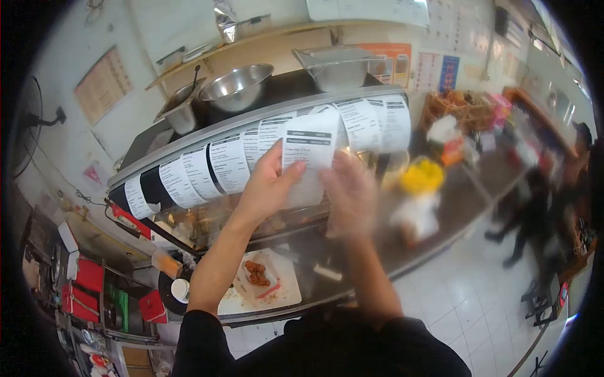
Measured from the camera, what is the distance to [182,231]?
69.2 centimetres

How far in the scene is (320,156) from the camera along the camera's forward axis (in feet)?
0.960

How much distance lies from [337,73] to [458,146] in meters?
1.084

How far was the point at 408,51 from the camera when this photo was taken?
738 millimetres

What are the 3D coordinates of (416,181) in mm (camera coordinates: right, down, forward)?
(573, -32, 910)

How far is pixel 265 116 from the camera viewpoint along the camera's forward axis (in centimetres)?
38.6

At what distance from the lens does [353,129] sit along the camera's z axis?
38.9 cm

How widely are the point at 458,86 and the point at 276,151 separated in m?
1.418

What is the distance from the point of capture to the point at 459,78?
2.837 ft

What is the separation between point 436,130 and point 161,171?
4.592 feet

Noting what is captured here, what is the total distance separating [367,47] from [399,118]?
1.942 feet

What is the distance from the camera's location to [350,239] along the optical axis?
0.318 m

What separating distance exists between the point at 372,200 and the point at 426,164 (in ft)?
3.110

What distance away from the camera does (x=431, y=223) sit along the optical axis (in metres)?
0.782

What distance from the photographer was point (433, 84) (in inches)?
36.46

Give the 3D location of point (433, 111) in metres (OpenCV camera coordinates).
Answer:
(0.822, -0.494, 0.996)

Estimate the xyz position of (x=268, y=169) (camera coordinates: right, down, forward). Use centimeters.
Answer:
(-5.5, -2.6, 27.4)
